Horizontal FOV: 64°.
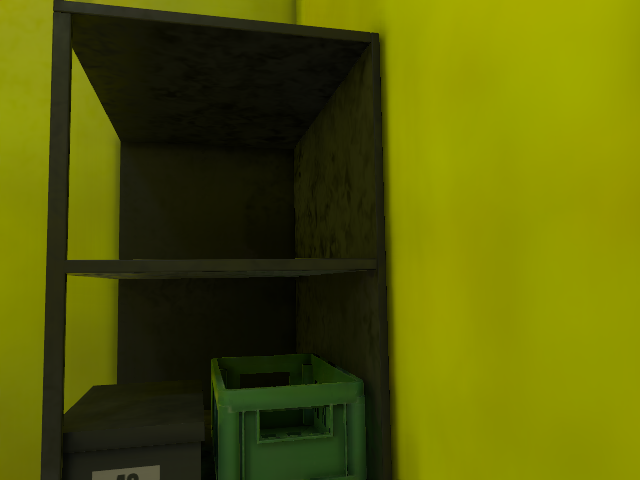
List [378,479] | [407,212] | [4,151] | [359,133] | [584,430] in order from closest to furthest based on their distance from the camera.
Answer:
[584,430], [407,212], [378,479], [359,133], [4,151]

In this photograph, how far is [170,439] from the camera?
587 mm

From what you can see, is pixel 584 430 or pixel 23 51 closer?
pixel 584 430

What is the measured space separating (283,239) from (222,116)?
0.335m

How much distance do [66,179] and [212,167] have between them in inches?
23.45

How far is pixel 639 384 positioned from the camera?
286 millimetres

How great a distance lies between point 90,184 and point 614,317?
106.9cm

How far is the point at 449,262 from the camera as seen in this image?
0.499 m

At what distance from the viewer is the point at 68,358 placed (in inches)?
42.37

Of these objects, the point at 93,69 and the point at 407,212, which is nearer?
the point at 407,212

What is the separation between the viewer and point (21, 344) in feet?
3.471

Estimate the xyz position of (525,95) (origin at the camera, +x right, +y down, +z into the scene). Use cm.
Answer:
(15.4, -10.8, 38.5)

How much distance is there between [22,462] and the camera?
1.040 m

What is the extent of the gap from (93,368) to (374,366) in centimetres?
70.2

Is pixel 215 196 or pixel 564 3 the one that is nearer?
pixel 564 3

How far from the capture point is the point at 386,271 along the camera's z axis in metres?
0.664

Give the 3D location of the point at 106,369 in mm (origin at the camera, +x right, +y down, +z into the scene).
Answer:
(-455, 276, 1092)

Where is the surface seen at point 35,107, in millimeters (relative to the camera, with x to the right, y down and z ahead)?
(-612, -285, 1103)

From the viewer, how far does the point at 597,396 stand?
315 mm

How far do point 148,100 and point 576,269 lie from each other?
0.755 m

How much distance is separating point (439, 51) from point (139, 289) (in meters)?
0.828

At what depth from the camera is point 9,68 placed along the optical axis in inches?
43.22

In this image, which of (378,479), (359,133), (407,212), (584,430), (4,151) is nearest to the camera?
(584,430)
